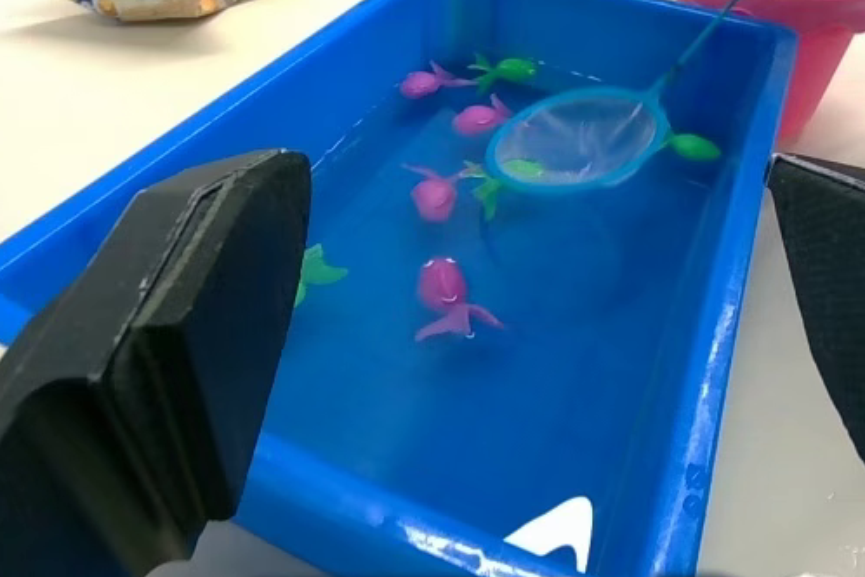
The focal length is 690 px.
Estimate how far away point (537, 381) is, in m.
0.235
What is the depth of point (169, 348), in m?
0.058
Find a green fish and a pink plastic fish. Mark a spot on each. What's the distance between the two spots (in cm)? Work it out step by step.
Green fish: at (513, 70), depth ~ 39.4 cm
Pink plastic fish: at (443, 289), depth ~ 25.6 cm
Difference in the image plane ~ 11.4 cm
Depth difference = 39.4 - 25.6 = 13.8 cm
Total distance = sqrt(difference in the image plane**2 + depth difference**2) = sqrt(11.4**2 + 13.8**2) = 17.9 cm
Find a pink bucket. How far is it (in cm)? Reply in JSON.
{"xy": [857, 2], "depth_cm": 31.9}
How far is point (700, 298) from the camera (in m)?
0.196
